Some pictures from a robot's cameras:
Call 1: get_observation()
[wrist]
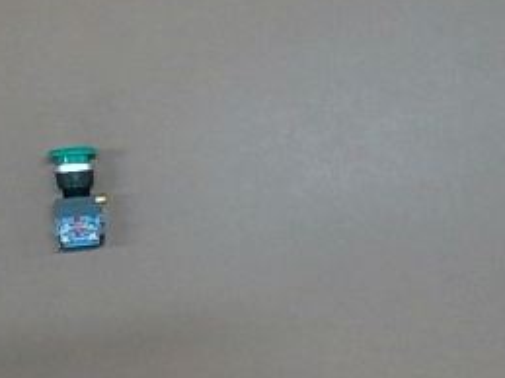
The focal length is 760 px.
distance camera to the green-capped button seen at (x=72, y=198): 58.6 centimetres
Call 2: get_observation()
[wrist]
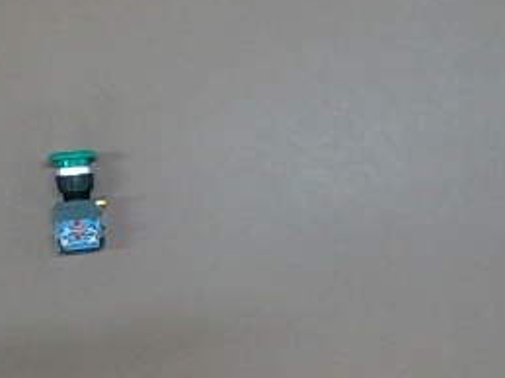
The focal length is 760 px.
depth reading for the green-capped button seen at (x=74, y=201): 58.4 centimetres
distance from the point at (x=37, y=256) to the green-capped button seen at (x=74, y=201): 6.4 centimetres
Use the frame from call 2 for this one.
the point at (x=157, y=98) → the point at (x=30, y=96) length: 10.3 centimetres
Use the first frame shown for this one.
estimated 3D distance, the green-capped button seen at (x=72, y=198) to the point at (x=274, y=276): 17.2 centimetres
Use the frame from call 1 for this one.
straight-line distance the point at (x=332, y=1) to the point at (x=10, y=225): 31.7 centimetres
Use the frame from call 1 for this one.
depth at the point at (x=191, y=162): 61.6 centimetres
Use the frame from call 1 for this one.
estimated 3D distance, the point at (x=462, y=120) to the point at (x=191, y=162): 22.2 centimetres
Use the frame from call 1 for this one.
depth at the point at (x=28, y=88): 61.4 centimetres
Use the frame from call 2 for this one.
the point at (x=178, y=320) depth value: 61.1 centimetres
